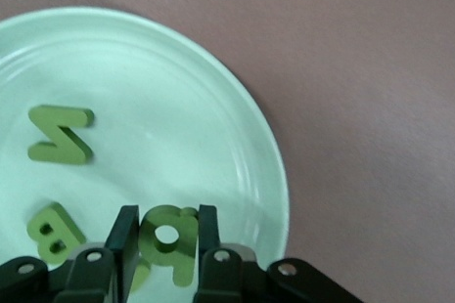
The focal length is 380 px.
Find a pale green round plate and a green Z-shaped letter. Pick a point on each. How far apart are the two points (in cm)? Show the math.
Pale green round plate: at (180, 138), depth: about 20.1 cm
Green Z-shaped letter: at (54, 119), depth: about 19.7 cm
Difference in the image plane: about 6.6 cm
Depth difference = 20.1 - 19.7 = 0.4 cm
Distance = sqrt(difference in the image plane^2 + depth difference^2) = sqrt(6.6^2 + 0.4^2) = 6.6 cm
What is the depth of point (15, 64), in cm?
19.3
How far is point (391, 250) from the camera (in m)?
0.214
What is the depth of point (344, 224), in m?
0.212
